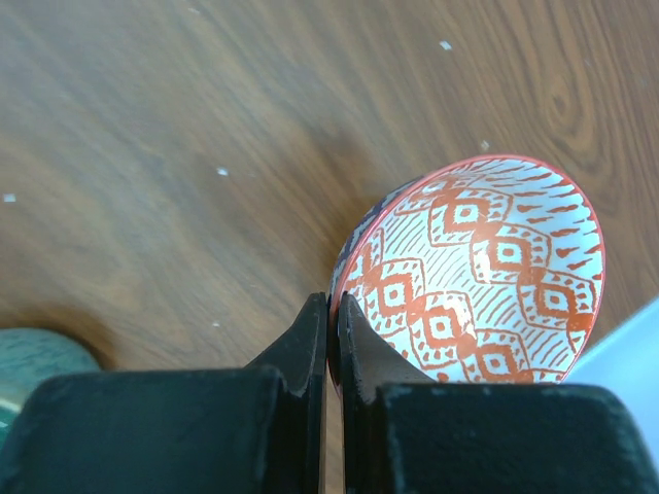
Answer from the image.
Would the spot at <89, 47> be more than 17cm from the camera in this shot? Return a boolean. true
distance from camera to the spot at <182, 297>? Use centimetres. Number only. 31.4
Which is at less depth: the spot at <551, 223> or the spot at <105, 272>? spot at <551, 223>
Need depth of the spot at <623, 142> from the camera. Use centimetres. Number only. 37.2
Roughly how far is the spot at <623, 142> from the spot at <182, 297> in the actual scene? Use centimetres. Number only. 41.4
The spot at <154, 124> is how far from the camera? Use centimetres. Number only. 27.6
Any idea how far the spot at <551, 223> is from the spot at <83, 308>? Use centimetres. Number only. 31.1
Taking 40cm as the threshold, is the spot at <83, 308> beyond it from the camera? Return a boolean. false
